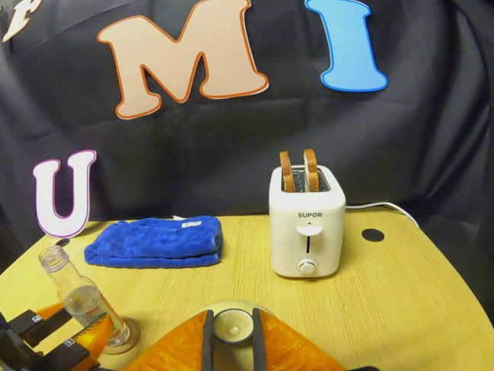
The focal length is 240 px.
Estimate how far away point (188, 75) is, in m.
0.51
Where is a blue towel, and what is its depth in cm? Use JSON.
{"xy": [149, 242], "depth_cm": 54.8}
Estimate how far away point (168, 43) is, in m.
0.45
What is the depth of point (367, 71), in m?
0.43
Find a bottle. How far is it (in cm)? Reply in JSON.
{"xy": [84, 303], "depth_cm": 25.0}
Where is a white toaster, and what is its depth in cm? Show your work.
Location: (304, 212)
Edges: (269, 221), (342, 221)
Apparent size = 342 - 269 = 73 px
Physical size ~ 11.8 cm
Depth = focal length * physical size / apparent size = 240 * 11.8 / 73 = 38.8 cm
